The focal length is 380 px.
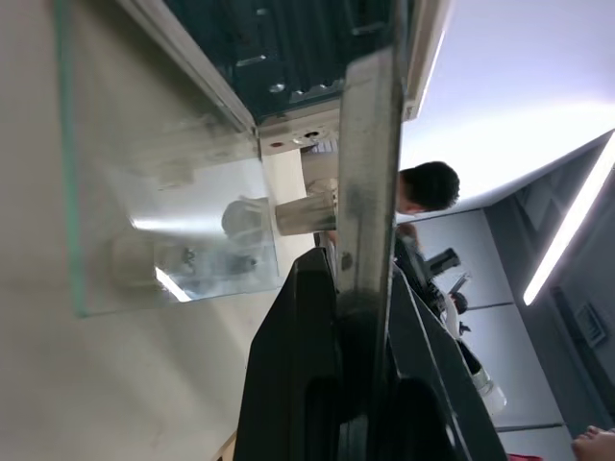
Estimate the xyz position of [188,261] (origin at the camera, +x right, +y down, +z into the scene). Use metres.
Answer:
(-0.069, 0.017, 0.220)

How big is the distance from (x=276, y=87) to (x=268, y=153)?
0.079 meters

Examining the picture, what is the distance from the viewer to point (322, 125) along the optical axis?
1.193 feet

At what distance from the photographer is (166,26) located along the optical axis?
0.189m

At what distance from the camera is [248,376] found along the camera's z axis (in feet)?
0.203

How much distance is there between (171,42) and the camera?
0.196 m

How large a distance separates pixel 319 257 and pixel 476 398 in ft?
0.129

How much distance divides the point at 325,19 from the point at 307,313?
352 millimetres

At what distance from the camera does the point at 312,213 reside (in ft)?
1.599

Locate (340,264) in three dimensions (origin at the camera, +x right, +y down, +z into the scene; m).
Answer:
(0.006, 0.005, 0.064)

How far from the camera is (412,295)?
75mm

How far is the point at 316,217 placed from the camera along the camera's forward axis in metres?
0.489

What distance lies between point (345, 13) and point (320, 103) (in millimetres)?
83

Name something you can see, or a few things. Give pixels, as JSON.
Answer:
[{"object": "person", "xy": [429, 187]}, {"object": "door", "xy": [162, 210]}]

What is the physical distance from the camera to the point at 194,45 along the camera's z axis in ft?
0.710
